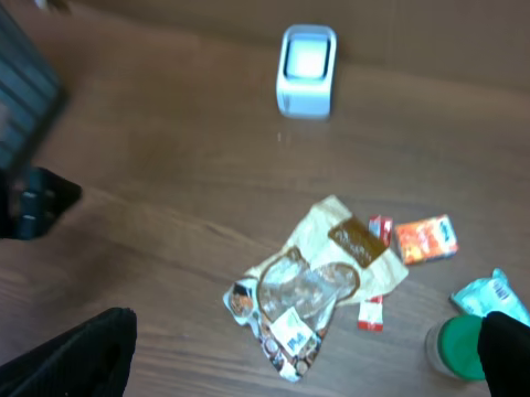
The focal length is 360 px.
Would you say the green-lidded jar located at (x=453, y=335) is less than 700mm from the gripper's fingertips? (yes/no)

Yes

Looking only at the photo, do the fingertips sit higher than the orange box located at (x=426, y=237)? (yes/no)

No.

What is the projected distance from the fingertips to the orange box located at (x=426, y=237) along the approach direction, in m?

It's 0.350m.

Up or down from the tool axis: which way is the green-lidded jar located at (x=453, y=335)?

It's down in the gripper's frame.

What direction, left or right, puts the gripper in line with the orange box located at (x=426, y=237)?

Hmm, right.

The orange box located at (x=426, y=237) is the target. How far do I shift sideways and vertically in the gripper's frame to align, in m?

Move the gripper 0.158m to the right and 0.182m down.

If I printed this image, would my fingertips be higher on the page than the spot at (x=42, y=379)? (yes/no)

Yes.

